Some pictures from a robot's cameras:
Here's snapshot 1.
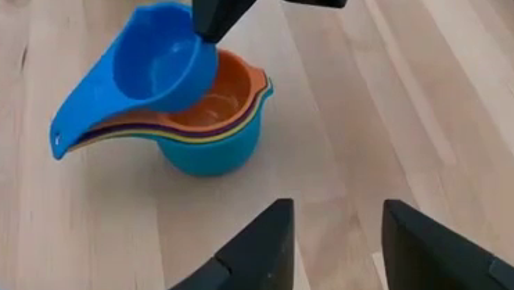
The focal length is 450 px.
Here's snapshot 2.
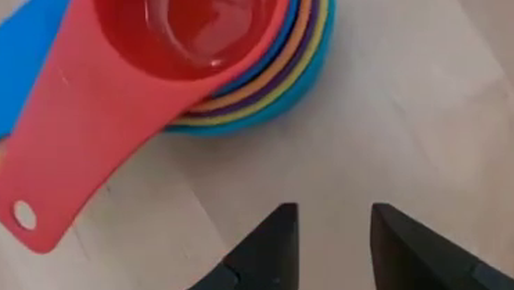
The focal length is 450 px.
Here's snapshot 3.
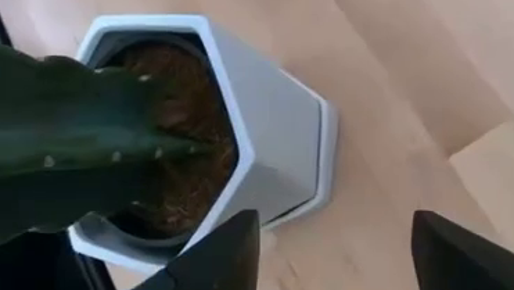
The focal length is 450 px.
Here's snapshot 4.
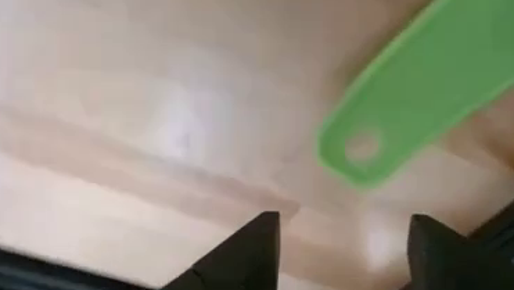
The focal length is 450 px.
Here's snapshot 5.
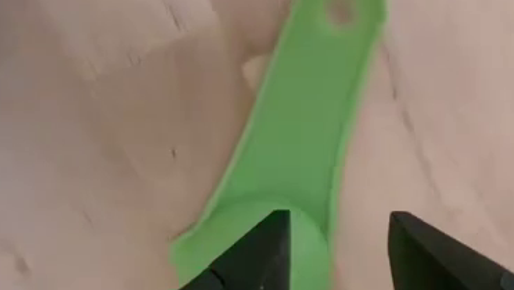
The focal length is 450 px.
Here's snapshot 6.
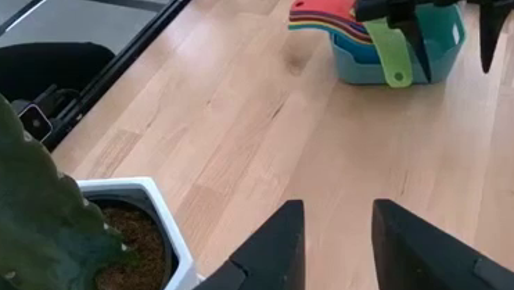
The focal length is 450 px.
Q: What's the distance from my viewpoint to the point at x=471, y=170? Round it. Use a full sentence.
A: Seen from the camera, the point at x=471, y=170 lies at a depth of 17 inches.
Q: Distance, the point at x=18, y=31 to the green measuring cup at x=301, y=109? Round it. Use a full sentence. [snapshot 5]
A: The point at x=18, y=31 and the green measuring cup at x=301, y=109 are 4 inches apart.
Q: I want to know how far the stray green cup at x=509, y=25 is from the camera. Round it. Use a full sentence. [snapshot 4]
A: The camera is separated from the stray green cup at x=509, y=25 by 4 inches.
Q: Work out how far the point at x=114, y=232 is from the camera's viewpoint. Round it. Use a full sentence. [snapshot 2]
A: Looking through the camera, the point at x=114, y=232 is about 8 inches away.
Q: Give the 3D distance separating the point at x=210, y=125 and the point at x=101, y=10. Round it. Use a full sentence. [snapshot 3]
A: The segment joining the point at x=210, y=125 and the point at x=101, y=10 has a length of 12 inches.
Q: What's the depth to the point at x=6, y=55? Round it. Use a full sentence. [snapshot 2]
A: The camera sees the point at x=6, y=55 at a depth of 6 inches.
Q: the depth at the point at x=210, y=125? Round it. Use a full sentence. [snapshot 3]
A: From the lens, the point at x=210, y=125 is about 9 inches away.
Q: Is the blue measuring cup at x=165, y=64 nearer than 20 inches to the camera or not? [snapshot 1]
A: Yep.
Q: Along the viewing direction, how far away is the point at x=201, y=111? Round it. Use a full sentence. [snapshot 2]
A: The point at x=201, y=111 sits 6 inches from the camera.
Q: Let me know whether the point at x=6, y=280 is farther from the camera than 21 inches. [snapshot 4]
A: Nope.
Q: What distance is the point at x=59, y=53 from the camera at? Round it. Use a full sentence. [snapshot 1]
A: The point at x=59, y=53 lies at roughly 16 inches from the camera.
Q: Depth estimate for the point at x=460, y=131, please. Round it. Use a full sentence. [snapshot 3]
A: The point at x=460, y=131 appears at a camera distance of 11 inches.
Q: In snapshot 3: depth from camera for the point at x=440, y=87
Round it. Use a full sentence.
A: The z-distance from the camera to the point at x=440, y=87 is 11 inches.
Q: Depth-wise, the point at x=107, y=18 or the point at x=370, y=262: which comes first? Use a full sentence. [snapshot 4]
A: In the comparison between the point at x=107, y=18 and the point at x=370, y=262, the closer to the camera is the point at x=107, y=18.
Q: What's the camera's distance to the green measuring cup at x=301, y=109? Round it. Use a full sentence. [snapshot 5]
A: By my estimate, the green measuring cup at x=301, y=109 is 6 inches from the camera.
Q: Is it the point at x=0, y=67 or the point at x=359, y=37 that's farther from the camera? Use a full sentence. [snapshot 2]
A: Of the pair the point at x=0, y=67 and the point at x=359, y=37, the one farther out is the point at x=359, y=37.
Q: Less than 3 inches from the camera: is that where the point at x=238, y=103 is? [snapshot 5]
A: Nope.
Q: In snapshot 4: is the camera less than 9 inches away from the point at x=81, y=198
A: Yep.
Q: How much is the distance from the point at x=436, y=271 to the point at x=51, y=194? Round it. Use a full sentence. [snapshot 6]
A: The distance from the point at x=436, y=271 to the point at x=51, y=194 is 7 inches.
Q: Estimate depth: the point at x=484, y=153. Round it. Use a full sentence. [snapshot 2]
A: The z-distance from the camera to the point at x=484, y=153 is 7 inches.
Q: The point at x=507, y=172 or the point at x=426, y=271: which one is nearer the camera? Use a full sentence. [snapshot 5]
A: Comparing the point at x=507, y=172 and the point at x=426, y=271, the smaller distance from the camera belongs to the point at x=426, y=271.
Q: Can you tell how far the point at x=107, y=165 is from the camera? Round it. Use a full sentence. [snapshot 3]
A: Relative to the camera, the point at x=107, y=165 sits at a depth of 8 inches.
